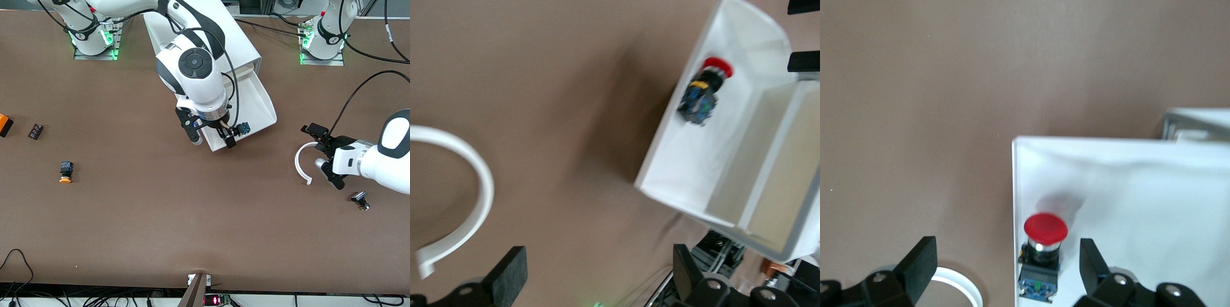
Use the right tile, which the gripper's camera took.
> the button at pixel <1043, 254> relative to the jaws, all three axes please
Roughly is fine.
That's 3 centimeters right, 3 centimeters down and 4 centimeters forward.
